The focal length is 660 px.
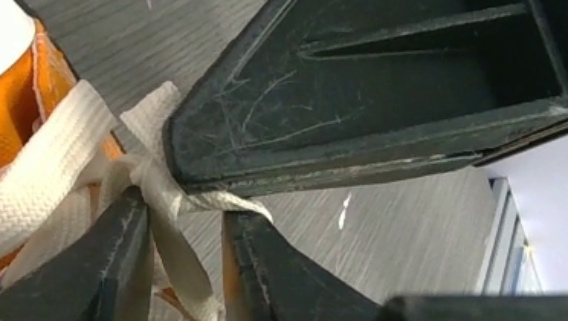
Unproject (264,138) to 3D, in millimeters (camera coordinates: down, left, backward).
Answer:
(-4, 4, -123)

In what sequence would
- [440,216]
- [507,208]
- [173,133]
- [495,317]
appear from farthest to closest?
[507,208] > [440,216] > [173,133] > [495,317]

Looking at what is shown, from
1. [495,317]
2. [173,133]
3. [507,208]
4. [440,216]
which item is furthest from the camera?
[507,208]

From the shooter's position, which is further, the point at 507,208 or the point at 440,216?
the point at 507,208

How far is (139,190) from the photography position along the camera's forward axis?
0.13 meters

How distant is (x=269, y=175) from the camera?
0.12 m

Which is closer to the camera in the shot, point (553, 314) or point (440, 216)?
point (553, 314)

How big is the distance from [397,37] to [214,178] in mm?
48

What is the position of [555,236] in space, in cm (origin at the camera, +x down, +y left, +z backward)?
(7.4, -26.5, -69.9)

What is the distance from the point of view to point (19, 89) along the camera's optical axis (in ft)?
0.43

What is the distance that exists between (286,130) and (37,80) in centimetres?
5.6

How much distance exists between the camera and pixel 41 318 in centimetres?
7.6

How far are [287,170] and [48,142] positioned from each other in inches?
1.76

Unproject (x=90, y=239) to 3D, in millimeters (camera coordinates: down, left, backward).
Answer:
(14, 33, -111)

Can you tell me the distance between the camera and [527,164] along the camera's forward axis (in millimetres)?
676

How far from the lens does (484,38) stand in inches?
5.70

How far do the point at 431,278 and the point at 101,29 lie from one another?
29.9cm

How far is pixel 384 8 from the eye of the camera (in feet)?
0.47

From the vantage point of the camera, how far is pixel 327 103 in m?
0.13

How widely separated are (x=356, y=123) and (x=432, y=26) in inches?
1.00

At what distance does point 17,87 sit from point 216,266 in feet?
0.44

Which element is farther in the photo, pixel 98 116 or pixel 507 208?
pixel 507 208

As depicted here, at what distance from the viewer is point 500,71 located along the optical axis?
0.14 meters
